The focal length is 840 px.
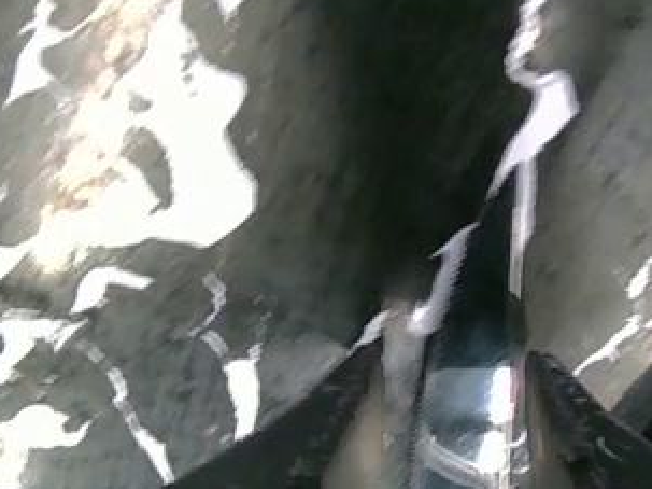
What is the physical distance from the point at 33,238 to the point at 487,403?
83 mm

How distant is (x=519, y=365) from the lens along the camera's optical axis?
151 millimetres

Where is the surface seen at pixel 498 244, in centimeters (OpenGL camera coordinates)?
(3.0, 0.0, -14.4)

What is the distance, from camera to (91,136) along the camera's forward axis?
0.459ft

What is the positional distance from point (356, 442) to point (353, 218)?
0.147ft

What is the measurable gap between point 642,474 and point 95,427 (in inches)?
4.36

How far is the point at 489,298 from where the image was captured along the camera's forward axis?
0.147m

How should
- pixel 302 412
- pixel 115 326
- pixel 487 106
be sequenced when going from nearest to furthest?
1. pixel 302 412
2. pixel 487 106
3. pixel 115 326

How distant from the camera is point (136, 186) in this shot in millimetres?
143

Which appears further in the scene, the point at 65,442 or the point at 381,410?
the point at 65,442

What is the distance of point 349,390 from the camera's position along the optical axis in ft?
0.391

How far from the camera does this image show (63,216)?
146mm

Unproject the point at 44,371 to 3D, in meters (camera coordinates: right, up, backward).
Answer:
(-0.050, -0.023, -0.160)

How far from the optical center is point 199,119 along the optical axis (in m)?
0.138

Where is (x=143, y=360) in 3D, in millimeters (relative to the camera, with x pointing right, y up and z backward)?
(-32, -21, -158)

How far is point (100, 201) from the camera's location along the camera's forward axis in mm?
145

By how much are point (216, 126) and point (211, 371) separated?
1.85 inches

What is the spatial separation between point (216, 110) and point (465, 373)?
0.063 metres

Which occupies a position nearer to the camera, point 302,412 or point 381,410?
point 302,412

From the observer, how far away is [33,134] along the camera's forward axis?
0.140 meters

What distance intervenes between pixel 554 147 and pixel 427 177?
0.022 metres

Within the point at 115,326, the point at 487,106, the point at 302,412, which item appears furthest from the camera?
the point at 115,326
